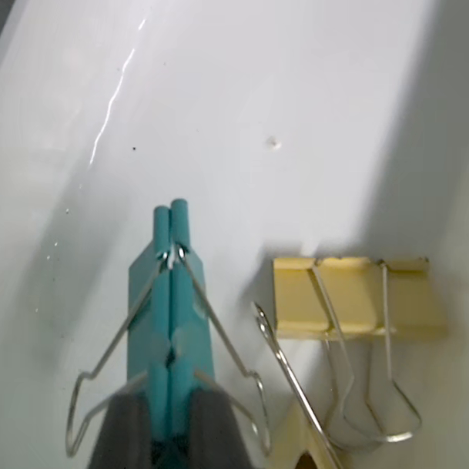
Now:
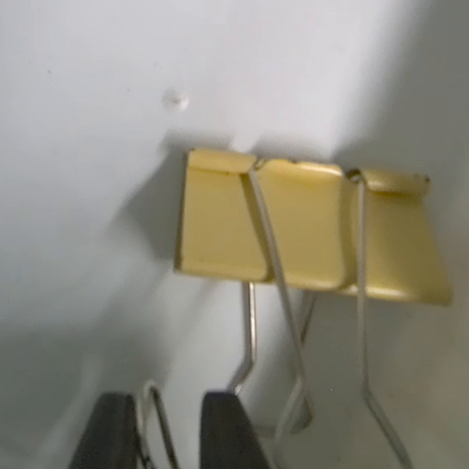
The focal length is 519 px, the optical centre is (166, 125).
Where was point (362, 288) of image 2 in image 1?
[387, 329]
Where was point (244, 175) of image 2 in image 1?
[309, 269]
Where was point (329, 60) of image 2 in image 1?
[356, 194]
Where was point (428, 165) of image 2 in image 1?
[429, 254]
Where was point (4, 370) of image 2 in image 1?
hidden
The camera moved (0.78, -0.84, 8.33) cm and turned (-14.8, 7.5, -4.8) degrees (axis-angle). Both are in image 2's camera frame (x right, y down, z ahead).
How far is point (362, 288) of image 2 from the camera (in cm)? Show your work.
In image 1: (387, 329)
Lens distortion: small, but non-square pixels can throw off triangulation
Depth by eye ~ 10.3 cm
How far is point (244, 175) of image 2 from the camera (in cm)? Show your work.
In image 1: (309, 269)
Lens distortion: small, but non-square pixels can throw off triangulation
Depth by eye ~ 11.1 cm
